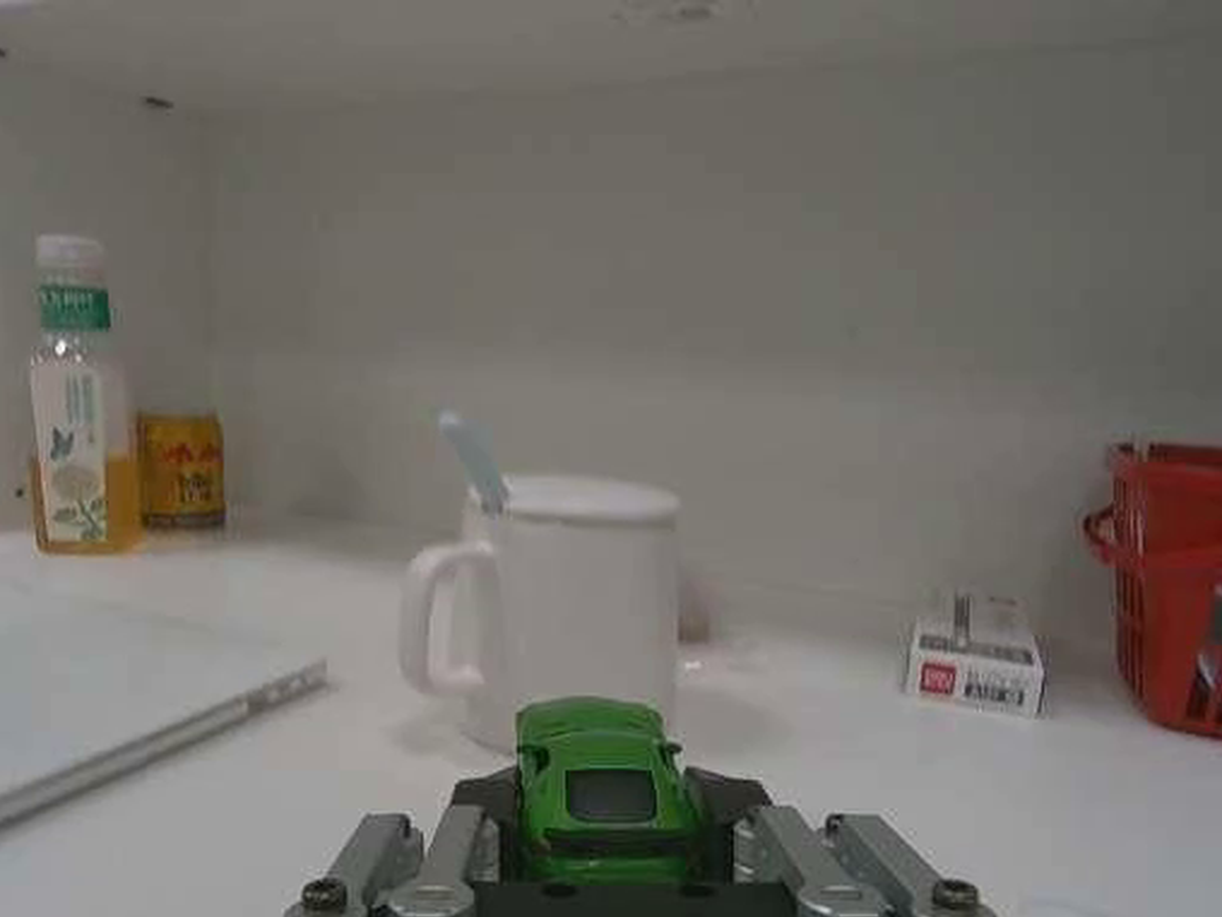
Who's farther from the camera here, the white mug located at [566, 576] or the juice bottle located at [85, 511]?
the juice bottle
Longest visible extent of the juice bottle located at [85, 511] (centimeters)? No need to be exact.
20 cm
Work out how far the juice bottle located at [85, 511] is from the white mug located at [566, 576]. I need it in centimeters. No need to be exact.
43 cm
